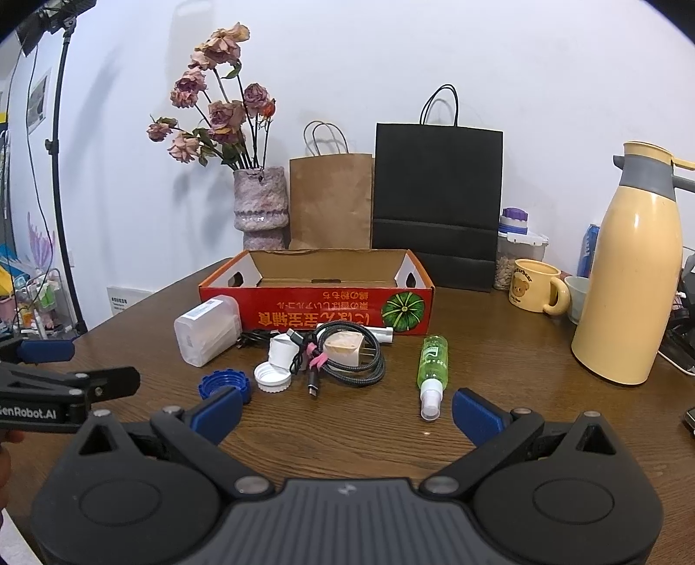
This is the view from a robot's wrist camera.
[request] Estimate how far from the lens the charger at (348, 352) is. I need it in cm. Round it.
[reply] 36 cm
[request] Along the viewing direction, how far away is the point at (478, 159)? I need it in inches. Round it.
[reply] 21 in
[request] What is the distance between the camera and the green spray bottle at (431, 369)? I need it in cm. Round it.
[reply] 32 cm
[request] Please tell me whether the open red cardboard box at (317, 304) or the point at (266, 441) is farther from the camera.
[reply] the open red cardboard box at (317, 304)
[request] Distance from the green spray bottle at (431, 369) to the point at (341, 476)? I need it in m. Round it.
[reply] 0.15 m
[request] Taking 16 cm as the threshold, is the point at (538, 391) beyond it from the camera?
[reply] yes
